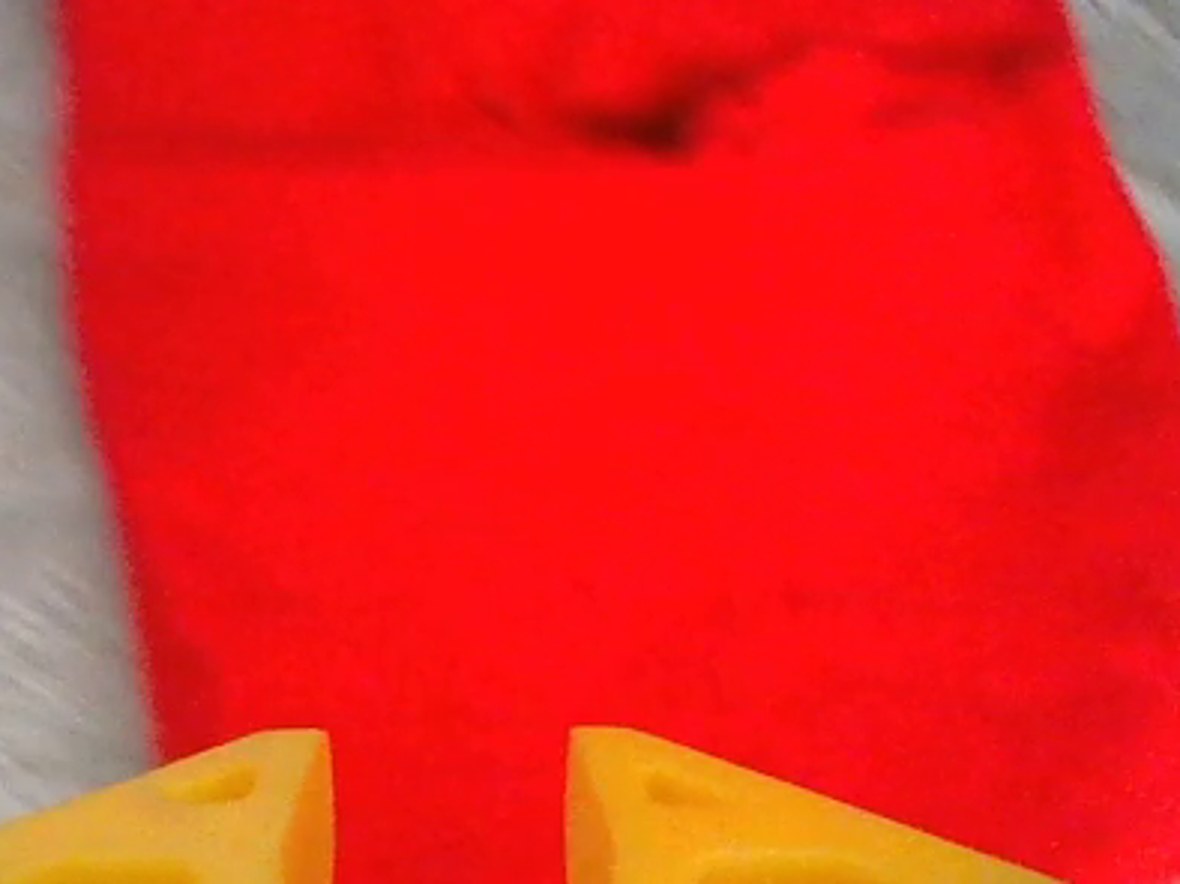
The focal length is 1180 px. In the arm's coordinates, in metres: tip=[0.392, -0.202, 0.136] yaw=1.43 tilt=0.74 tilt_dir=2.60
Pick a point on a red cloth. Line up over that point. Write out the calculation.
Red cloth: pixel (627, 313)
Going straight down, the gripper lands at: (220, 700)
Offset right in the picture ≈ 0.078 m
Offset up in the picture ≈ 0.073 m
Picture right, in the arm's axes = (cos(yaw), sin(yaw)) = (cos(1.43), sin(1.43)) = (0.140, 0.990)
Picture up, in the arm's axes = (-sin(yaw), cos(yaw)) = (-0.990, 0.140)
Move = offset right × picture right + offset up × picture up = 0.078 × (0.140, 0.990) + 0.073 × (-0.990, 0.140) = (-0.061, 0.087) m
New position = tip + move = (0.392, -0.202) + (-0.061, 0.087) = (0.331, -0.115) m
Length of the move = √((-0.061)² + 0.087²) = 0.106 m
Lined up before the move (within 0.02 m)? 0.106 ≥ 0.02, so no
